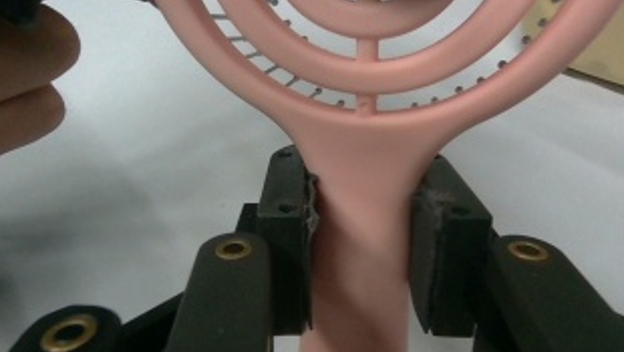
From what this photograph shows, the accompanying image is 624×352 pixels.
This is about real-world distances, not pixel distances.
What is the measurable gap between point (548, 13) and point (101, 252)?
0.247 m

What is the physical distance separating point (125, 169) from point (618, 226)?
9.47 inches

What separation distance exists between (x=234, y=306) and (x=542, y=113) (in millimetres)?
206

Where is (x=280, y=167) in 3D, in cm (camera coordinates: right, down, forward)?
(-0.6, -0.2, 8.7)

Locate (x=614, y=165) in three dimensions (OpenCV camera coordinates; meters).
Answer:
(0.131, -0.004, 0.189)

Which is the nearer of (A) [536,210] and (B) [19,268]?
(A) [536,210]

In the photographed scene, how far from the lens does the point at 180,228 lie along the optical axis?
0.215 metres

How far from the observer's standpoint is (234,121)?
0.255 meters

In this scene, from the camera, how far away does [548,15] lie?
0.209 m

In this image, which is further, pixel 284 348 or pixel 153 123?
pixel 153 123

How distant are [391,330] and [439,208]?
0.106 feet

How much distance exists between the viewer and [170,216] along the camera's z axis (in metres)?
0.221

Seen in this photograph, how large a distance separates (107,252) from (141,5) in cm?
25.0

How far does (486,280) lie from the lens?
7.0cm

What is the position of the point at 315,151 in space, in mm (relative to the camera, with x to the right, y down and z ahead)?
(1, -4, 75)

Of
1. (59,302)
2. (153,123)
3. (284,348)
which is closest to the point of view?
(284,348)

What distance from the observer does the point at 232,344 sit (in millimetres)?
51

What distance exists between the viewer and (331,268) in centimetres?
8.7

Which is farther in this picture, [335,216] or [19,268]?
[19,268]

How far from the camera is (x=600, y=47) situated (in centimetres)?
19.9

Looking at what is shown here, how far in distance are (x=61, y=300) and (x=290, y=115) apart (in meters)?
0.184

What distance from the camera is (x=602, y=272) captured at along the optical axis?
16.3 centimetres

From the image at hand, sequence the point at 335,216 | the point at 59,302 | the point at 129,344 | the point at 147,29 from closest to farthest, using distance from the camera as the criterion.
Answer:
1. the point at 129,344
2. the point at 335,216
3. the point at 59,302
4. the point at 147,29
